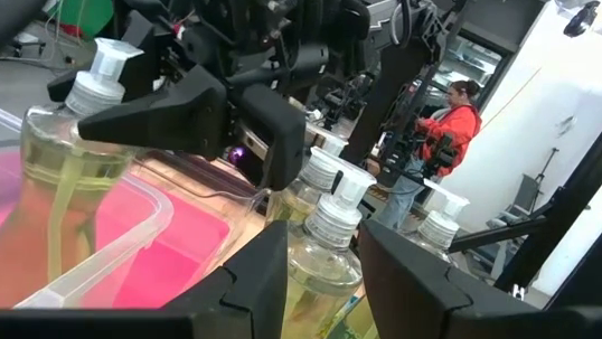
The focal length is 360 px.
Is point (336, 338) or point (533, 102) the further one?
point (533, 102)

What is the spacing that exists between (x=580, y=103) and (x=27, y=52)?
18.306ft

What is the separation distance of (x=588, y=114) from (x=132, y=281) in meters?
4.493

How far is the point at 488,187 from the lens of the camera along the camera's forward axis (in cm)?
384.4

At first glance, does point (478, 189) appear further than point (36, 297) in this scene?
Yes

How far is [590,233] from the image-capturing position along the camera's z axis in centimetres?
297.6

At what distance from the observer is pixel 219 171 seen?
77.7 centimetres

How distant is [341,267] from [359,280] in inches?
0.58

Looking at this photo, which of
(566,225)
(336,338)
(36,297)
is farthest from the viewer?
(566,225)

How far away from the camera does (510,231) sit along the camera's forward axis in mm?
641

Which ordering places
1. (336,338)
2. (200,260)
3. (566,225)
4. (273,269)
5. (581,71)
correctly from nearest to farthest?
(273,269) → (336,338) → (200,260) → (566,225) → (581,71)

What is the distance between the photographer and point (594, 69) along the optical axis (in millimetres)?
3593

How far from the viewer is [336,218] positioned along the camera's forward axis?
202 mm

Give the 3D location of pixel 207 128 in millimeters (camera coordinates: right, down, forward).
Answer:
(-58, -25, 222)

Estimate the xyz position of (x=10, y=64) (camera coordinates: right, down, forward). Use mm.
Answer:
(-2633, -954, 3208)

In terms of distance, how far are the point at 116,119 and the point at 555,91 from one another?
4438 mm

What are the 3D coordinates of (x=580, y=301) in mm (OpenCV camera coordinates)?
(1913, 906, 2485)

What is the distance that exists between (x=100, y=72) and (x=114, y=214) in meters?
0.126

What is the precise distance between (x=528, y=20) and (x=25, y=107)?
464.3cm

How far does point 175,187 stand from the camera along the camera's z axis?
657 mm

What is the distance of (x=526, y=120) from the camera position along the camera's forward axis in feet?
12.244

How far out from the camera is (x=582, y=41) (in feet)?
11.787

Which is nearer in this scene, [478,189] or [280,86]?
[280,86]
